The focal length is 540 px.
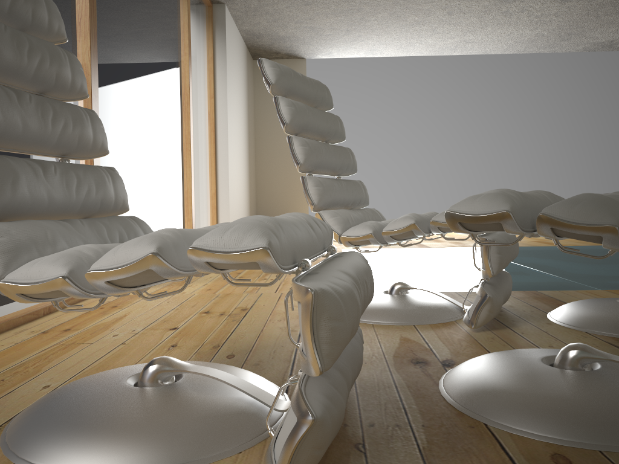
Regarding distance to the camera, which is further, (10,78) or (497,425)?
(10,78)

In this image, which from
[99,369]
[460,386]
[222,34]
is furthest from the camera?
[222,34]

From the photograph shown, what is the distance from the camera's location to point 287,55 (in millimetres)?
7315

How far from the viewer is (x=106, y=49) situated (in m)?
2.76

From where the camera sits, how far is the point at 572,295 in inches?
91.2

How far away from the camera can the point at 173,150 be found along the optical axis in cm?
397

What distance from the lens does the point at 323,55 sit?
7.32 meters

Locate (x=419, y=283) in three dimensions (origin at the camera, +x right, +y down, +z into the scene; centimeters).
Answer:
(56, 35, 275)

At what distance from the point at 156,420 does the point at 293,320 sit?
3.35 feet

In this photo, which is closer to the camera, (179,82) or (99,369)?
(99,369)

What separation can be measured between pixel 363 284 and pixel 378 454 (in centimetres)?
29

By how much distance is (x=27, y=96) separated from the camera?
1111mm

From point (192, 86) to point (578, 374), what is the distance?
410 centimetres

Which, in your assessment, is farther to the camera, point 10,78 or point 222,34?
point 222,34

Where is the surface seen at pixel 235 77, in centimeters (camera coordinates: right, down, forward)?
(-82, -154, 594)

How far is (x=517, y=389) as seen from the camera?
1.04 metres

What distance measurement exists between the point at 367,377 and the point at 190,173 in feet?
11.2

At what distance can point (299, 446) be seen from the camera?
74 centimetres

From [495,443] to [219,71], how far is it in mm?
5011

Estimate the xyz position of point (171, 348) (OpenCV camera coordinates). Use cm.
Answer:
(-40, 39, 156)

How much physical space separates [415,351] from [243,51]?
577 cm

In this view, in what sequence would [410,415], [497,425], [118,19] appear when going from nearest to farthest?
[497,425] → [410,415] → [118,19]

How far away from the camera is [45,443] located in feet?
2.91
